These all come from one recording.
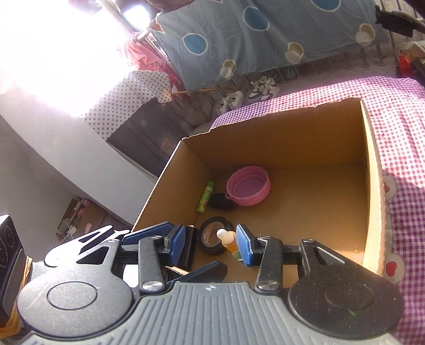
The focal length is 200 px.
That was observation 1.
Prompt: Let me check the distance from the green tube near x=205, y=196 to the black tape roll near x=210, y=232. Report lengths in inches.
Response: 2.9 inches

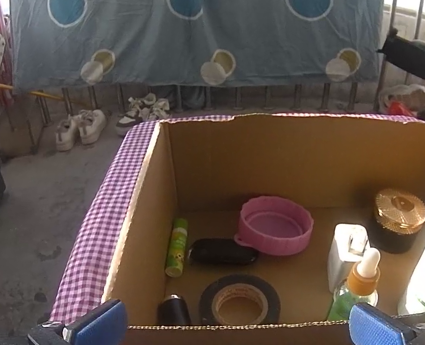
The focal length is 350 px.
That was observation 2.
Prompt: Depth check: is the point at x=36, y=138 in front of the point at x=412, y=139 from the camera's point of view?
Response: No

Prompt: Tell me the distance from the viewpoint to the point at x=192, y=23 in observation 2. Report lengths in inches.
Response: 53.1 inches

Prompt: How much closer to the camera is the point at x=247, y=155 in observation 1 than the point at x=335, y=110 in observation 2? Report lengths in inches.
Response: 50.3 inches

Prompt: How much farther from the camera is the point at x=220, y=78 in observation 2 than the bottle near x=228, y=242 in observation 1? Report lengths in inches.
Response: 51.6 inches

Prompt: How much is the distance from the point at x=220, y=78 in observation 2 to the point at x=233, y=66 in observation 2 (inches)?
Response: 3.2 inches

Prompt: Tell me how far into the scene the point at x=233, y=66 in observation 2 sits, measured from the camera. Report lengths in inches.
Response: 57.4 inches

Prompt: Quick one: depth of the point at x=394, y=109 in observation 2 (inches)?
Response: 48.0 inches

